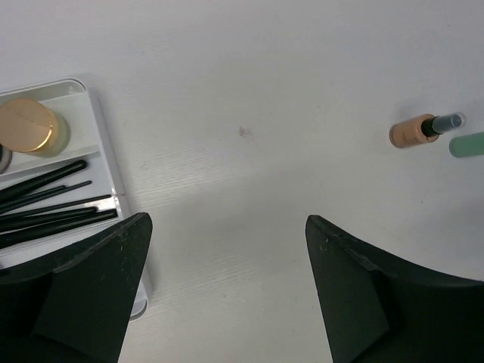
### In gripper-forward terms, how far away is the white tray at (68, 97) from the tips? [centimeters] Digits only.
21.3

### Determine if the end effector, advanced 50 cm along its pointing direction, would still be short of the tan bottle at (419, 130). Write 1 for yes and 0 for no.
0

### what's the side-to-side gap from the fingers to the tan bottle at (419, 130)
[centimeters] Digits only. Use signs: + is right.
22.6

### Is the white tray at (68, 97) located on the left relative to the gripper in this image? Write 1 for yes and 0 for no.
1

